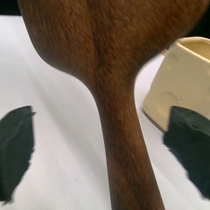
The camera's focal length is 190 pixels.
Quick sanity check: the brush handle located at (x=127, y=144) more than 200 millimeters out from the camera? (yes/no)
no

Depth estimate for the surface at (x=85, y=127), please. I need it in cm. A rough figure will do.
about 24 centimeters

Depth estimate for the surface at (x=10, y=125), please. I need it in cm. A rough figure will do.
about 7 centimeters

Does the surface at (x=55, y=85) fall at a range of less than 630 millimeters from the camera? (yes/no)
yes

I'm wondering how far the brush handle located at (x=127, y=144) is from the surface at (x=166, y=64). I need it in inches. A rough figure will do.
about 6 inches

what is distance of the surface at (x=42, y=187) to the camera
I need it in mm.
about 170 millimeters

